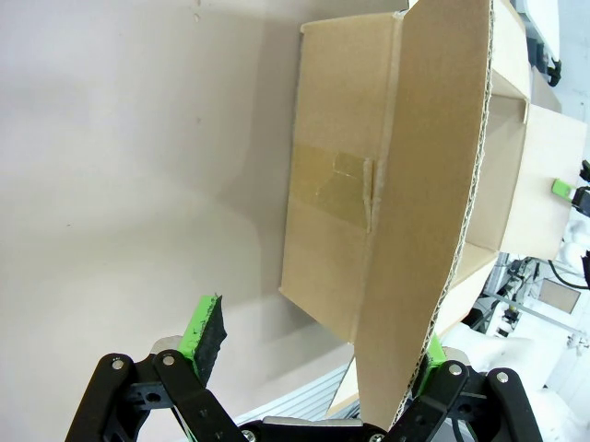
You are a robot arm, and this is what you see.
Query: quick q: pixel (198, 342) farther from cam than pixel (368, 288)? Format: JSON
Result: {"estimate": false}
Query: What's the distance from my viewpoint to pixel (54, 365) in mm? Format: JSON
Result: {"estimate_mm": 206}
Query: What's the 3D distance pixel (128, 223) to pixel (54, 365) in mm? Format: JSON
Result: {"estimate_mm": 140}
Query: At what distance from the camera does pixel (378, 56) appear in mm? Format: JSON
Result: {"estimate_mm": 192}
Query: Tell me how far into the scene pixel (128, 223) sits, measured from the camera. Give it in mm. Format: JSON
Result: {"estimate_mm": 221}
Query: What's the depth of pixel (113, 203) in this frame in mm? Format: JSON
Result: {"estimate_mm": 210}
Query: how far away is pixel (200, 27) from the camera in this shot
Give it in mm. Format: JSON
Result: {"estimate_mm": 203}
